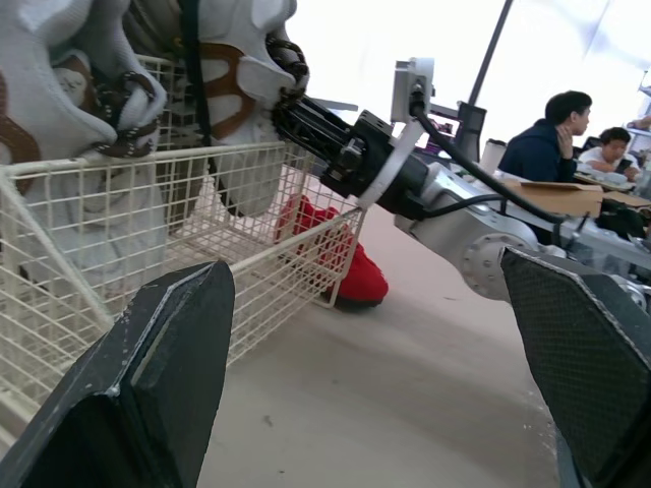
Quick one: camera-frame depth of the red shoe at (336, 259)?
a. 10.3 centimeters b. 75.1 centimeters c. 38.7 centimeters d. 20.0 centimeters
c
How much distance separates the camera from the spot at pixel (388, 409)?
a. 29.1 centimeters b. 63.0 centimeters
a
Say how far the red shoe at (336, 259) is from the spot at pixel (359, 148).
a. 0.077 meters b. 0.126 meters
b
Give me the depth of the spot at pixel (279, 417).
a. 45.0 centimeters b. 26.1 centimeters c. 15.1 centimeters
b
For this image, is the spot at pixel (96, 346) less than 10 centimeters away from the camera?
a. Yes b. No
a
